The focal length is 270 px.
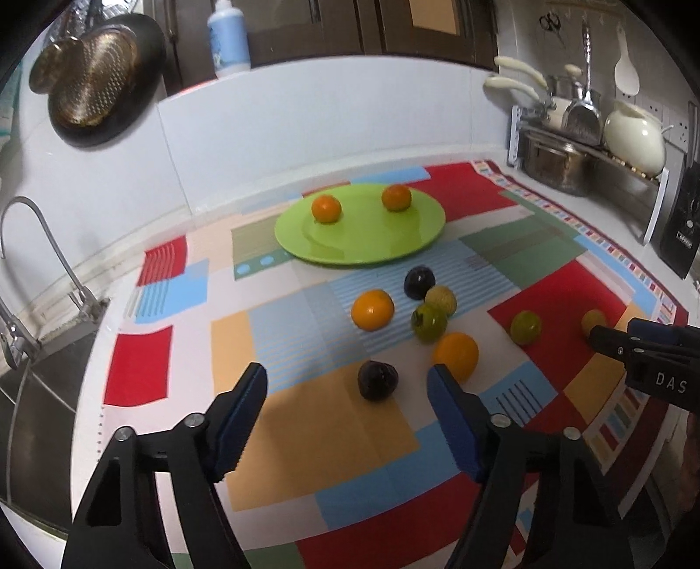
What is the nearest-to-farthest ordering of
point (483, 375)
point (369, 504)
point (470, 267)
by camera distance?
point (369, 504)
point (483, 375)
point (470, 267)

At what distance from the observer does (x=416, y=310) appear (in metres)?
0.200

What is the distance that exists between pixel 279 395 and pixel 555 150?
643mm

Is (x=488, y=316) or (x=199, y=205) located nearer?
(x=488, y=316)

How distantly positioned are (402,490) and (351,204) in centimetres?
36.3

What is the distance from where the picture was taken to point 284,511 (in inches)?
4.73

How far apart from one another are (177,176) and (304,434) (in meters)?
0.411

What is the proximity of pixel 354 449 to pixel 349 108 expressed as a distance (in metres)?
0.468

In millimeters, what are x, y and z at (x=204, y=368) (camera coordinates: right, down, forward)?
(-124, 62, 207)

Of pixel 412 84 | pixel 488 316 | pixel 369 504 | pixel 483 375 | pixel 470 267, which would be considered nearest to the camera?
pixel 369 504

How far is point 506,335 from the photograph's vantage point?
195 millimetres

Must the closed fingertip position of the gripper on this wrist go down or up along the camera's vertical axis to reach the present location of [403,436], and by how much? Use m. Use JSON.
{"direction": "down", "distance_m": 0.053}

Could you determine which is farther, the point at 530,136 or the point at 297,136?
the point at 530,136

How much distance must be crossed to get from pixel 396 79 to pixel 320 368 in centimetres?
47.8

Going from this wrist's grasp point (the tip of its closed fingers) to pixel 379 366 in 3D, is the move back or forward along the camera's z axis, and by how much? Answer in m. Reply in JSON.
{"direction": "forward", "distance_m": 0.036}

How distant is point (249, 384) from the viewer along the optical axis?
3.72 inches

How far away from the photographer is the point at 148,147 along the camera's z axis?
28.1 cm

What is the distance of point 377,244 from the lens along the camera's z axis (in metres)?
0.306

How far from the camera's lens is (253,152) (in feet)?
1.195

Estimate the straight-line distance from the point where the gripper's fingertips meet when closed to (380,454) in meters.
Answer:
0.067

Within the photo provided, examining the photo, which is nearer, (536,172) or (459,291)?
(459,291)

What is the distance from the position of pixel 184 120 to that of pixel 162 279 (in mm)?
244

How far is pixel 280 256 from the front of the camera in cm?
31.8

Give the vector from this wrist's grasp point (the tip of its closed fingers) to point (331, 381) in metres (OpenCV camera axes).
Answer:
(-0.011, 0.026, 0.058)

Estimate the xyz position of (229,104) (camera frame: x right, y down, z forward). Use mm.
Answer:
(-176, -290, 299)

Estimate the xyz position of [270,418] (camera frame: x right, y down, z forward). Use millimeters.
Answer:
(-53, 85, 170)

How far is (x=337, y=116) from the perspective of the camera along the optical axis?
0.374 metres
